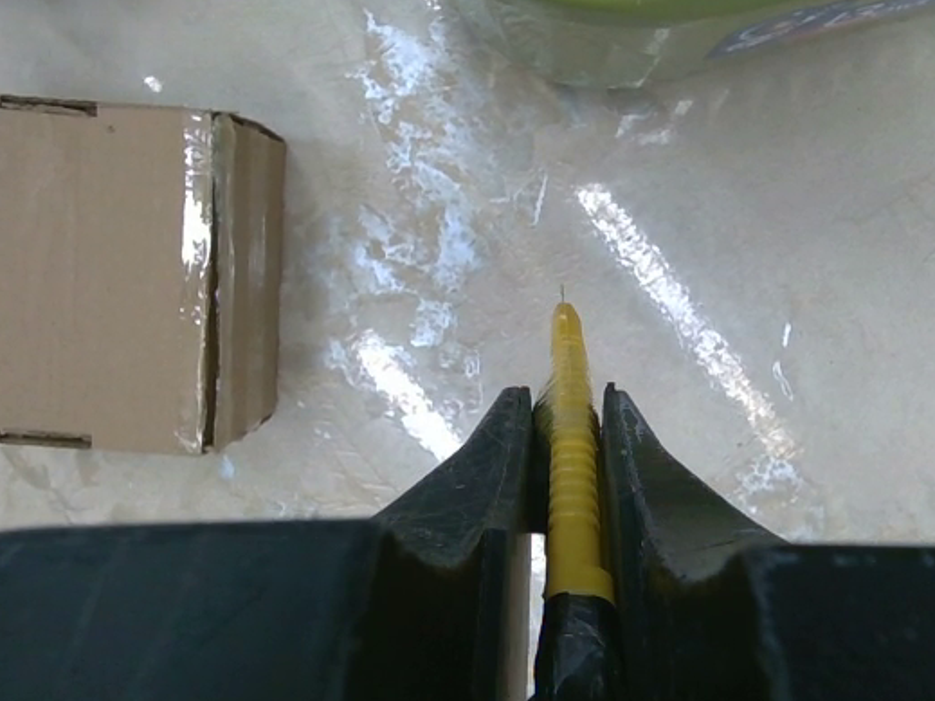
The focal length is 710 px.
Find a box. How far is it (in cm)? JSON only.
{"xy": [134, 218], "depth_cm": 22.0}
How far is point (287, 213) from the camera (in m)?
0.28
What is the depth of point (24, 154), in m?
0.22
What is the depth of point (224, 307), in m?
0.23
